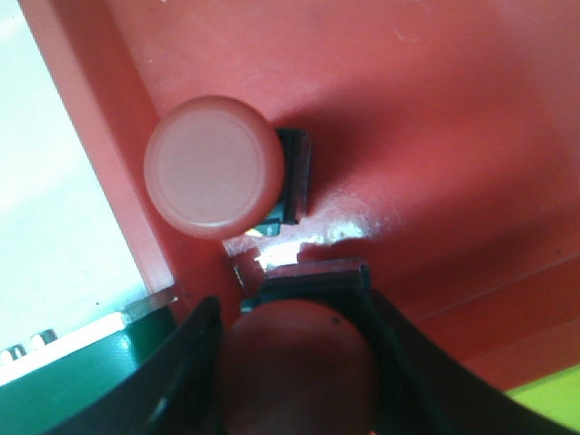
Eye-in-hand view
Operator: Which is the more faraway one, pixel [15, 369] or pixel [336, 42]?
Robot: The farther one is pixel [336, 42].
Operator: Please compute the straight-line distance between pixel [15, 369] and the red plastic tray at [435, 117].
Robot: Straight line: 0.172 meters.
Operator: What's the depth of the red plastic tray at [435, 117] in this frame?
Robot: Its depth is about 0.180 meters.
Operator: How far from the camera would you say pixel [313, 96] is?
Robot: 0.189 meters or so.
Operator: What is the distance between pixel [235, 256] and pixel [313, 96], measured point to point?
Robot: 0.077 meters or so.
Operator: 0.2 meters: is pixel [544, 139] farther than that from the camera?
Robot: no
